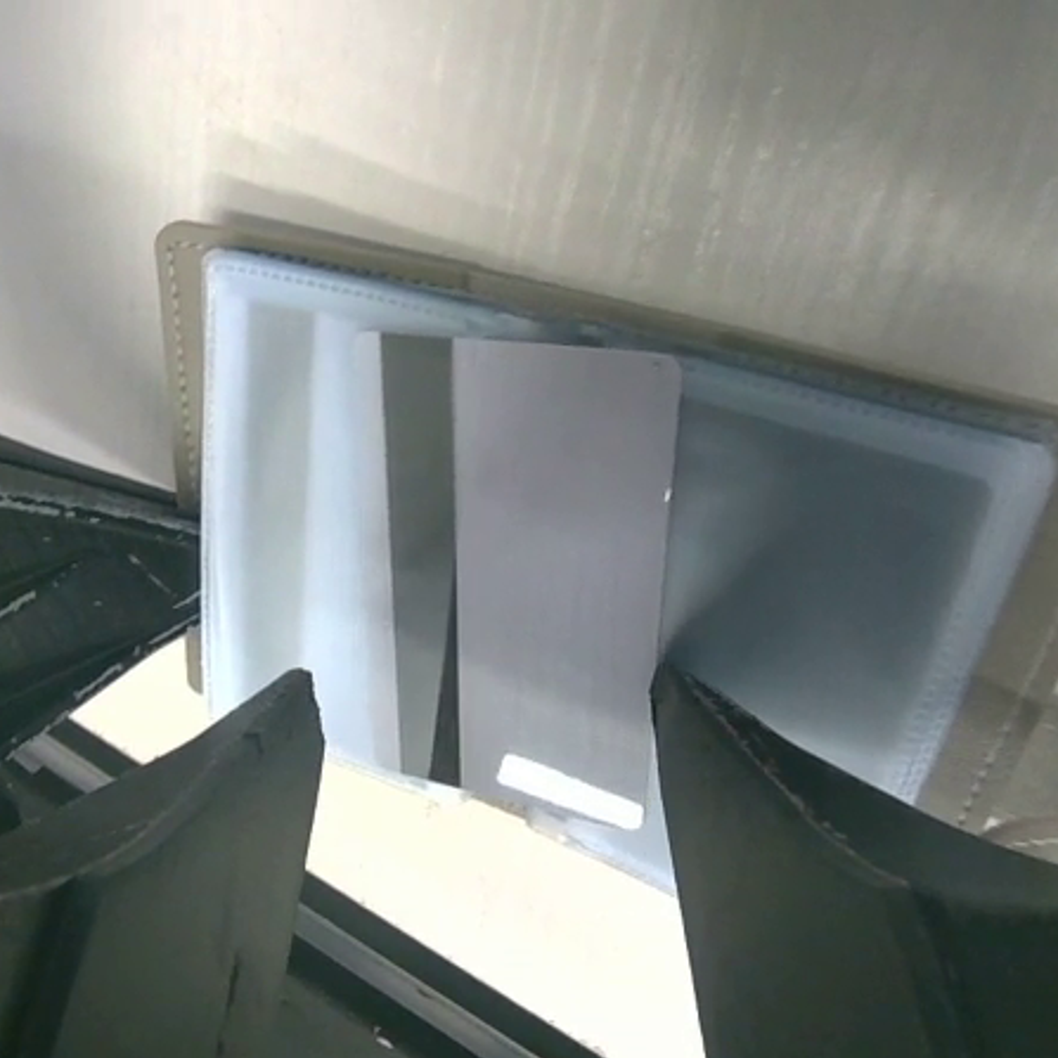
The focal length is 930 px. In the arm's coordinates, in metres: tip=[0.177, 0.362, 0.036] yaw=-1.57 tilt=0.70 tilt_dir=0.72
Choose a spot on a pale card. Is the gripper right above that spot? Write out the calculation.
Pale card: pixel (552, 592)
Where the gripper would land: (541, 645)
Gap right in the picture ≈ 0.002 m
Gap up in the picture ≈ 0.011 m
Picture right, in the arm's axes = (cos(yaw), sin(yaw)) = (cos(-1.57), sin(-1.57)) = (0.001, -1.000)
Picture up, in the arm's axes = (-sin(yaw), cos(yaw)) = (1.000, 0.001)
Move = gap right × picture right + gap up × picture up = 0.002 × (0.001, -1.000) + 0.011 × (1.000, 0.001) = (0.011, -0.002) m
Target = tip + move = (0.177, 0.362) + (0.011, -0.002) = (0.188, 0.360) m
Length of the move = √(0.011² + (-0.002)²) = 0.011 m
Lined up (within 0.02 m)? 0.011 < 0.02, so yes
